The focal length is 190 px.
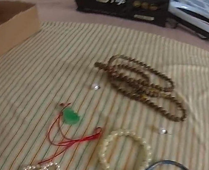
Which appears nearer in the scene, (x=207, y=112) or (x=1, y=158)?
(x=1, y=158)

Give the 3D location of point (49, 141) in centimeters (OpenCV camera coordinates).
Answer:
(-6.0, 6.1, 19.9)

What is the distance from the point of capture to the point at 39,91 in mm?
254

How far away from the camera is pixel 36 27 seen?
0.378m

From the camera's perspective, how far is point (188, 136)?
22.1 centimetres

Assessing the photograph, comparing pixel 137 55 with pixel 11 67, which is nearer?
pixel 11 67

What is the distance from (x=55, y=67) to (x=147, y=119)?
15.8 cm

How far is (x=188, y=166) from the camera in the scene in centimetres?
19.1

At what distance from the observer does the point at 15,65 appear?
0.974ft

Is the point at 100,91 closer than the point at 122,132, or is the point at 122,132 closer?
the point at 122,132

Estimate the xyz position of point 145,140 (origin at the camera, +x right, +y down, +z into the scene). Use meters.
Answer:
(0.048, 0.060, 0.209)

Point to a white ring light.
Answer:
[207, 20]

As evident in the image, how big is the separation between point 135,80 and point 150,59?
0.081 meters

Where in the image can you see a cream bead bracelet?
(124,158)

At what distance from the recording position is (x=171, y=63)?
328mm

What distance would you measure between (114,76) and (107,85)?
0.060 feet

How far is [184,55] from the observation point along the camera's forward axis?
356 millimetres

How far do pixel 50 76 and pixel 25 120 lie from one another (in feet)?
0.273

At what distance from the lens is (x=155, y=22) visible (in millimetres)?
458
